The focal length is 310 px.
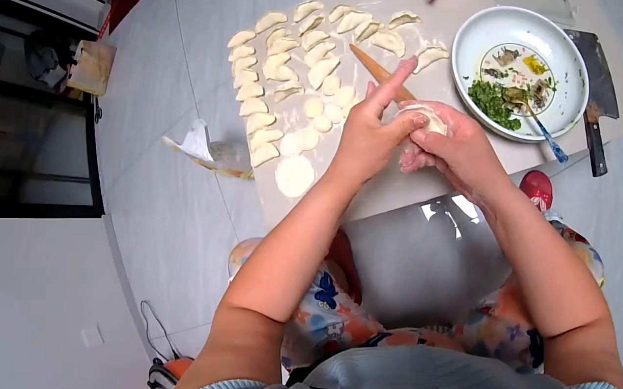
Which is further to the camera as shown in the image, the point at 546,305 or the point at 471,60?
the point at 471,60

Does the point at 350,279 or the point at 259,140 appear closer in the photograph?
the point at 259,140

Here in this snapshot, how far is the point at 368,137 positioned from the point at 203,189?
2.959 feet

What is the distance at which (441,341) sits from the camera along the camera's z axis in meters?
0.422

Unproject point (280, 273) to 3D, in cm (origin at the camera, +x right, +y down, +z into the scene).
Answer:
(-3.5, 8.7, 33.0)

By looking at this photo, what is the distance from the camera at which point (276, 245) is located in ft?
1.110

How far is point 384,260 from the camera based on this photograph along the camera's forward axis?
0.842m

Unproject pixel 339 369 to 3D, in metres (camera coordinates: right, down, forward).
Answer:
(0.025, 0.182, 0.279)

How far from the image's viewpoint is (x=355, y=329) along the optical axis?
48.3 cm

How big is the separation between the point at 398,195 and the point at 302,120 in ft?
0.732

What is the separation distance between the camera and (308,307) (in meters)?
0.433

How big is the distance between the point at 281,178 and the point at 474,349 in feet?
1.505

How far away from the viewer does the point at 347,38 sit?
0.526 metres

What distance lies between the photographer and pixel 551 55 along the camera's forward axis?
37.3 centimetres

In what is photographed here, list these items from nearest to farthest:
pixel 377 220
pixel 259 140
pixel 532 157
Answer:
pixel 532 157, pixel 259 140, pixel 377 220

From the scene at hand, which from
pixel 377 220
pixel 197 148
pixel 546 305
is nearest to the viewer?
pixel 546 305

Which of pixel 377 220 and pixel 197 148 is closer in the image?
pixel 197 148

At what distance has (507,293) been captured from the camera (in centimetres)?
38.0

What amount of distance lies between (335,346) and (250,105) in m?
0.477

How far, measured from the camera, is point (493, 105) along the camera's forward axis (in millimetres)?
406

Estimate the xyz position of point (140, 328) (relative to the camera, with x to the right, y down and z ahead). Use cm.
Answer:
(-89.9, 68.0, 127.7)

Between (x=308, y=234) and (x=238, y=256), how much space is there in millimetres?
154

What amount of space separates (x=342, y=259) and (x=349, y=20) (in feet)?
1.933
